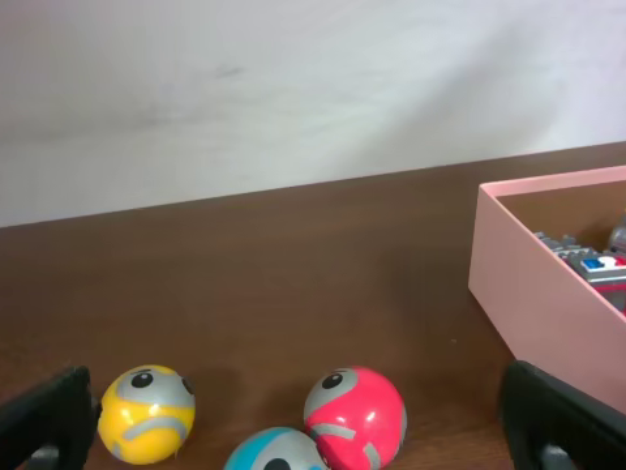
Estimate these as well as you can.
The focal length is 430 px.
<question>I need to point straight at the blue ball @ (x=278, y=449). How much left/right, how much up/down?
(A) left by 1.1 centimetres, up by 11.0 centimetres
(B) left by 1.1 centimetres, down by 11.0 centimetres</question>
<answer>(B)</answer>
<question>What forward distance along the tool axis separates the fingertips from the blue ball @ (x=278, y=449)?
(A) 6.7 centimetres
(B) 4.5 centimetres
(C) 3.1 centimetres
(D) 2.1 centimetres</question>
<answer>(A)</answer>
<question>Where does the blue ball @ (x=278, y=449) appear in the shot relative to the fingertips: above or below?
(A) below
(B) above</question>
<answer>(A)</answer>
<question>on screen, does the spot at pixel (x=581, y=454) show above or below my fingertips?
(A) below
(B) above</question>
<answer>(A)</answer>
